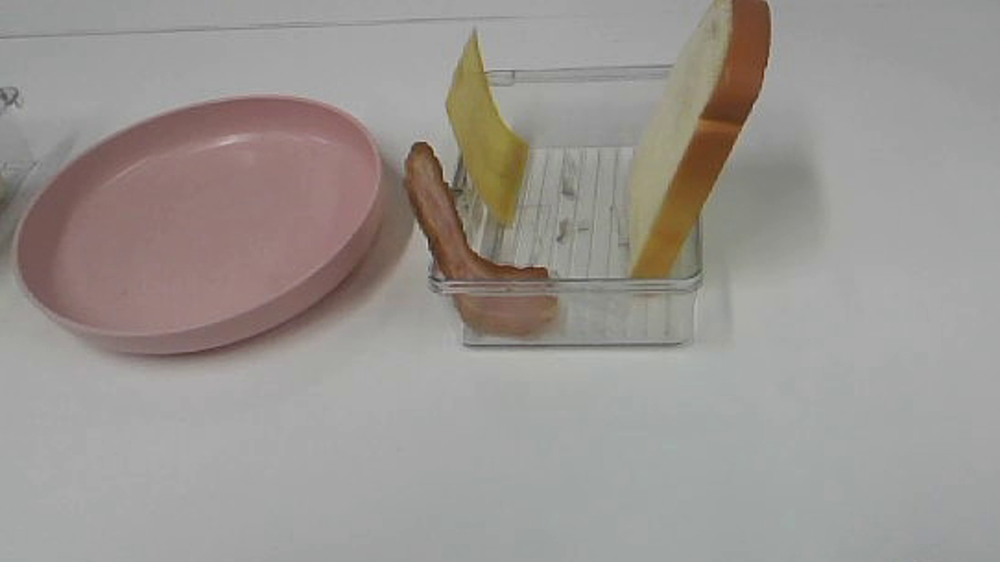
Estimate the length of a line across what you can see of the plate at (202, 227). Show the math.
Physical size ≈ 20.1 cm
Edge pixels: (25, 286), (382, 167)
Size in the image = √((382 − 25)² + (286 − 167)²) = 376 px
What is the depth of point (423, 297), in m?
0.51
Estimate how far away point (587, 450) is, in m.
0.43
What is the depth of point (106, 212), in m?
0.56
